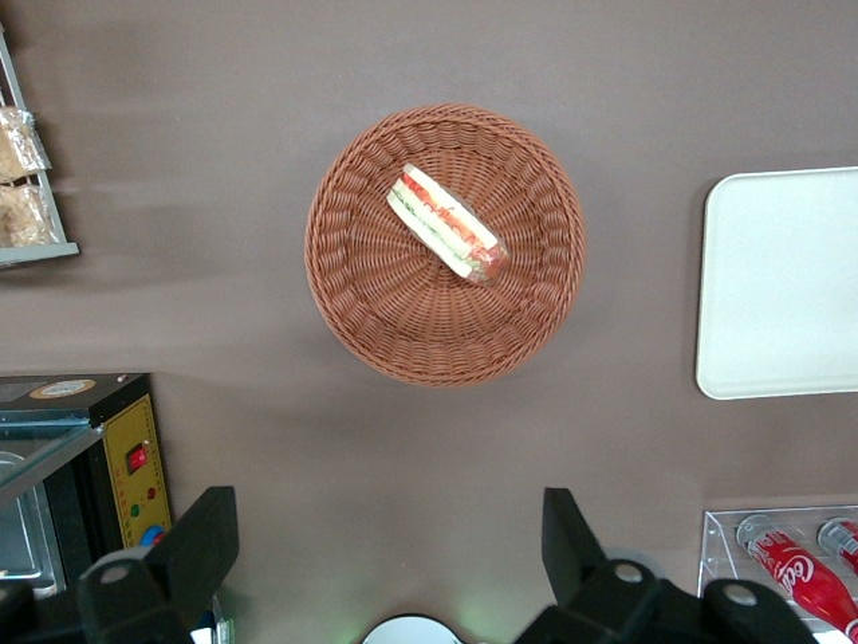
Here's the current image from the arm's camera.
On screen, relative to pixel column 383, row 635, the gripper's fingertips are higher.
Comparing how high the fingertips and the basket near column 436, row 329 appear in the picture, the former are lower.
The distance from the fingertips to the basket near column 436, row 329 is 44.6cm.
